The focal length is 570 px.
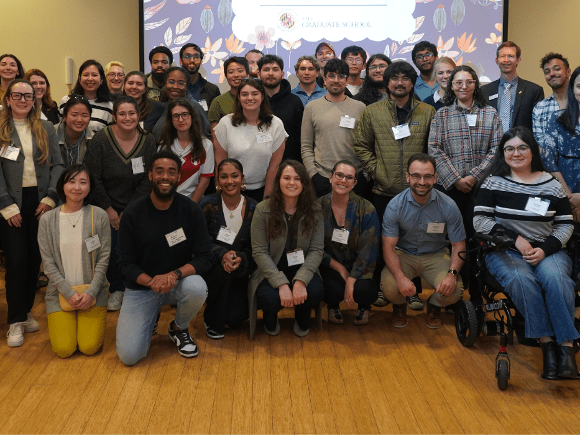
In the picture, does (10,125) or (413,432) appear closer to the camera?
(413,432)

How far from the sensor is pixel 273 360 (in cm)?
315

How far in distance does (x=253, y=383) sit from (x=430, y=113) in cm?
226

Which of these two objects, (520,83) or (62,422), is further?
(520,83)

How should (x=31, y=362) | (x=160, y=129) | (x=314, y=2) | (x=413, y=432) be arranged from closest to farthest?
1. (x=413, y=432)
2. (x=31, y=362)
3. (x=160, y=129)
4. (x=314, y=2)

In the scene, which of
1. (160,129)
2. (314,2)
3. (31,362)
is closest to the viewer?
(31,362)

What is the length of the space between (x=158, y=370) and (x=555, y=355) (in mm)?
2036

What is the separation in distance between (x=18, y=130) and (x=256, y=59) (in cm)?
261

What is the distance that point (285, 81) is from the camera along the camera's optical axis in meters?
4.37

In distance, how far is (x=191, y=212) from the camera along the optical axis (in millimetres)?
3277

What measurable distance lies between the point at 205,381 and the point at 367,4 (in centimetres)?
517

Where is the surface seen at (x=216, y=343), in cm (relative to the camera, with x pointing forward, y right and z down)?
(338, -44, 75)

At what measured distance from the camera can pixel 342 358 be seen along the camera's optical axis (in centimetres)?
319

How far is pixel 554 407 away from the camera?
105 inches

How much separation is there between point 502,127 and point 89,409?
3263mm

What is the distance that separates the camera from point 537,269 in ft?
10.1

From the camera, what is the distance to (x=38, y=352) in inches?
125

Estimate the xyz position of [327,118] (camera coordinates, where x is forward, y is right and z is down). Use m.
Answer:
(4.08, 0.26, -0.71)

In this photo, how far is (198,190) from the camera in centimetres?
388

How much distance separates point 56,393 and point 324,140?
7.84 feet

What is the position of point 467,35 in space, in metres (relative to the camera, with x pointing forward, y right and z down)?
(6.68, 2.05, -2.11)

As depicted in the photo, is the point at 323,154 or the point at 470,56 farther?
the point at 470,56

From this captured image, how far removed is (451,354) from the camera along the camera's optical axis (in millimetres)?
3260
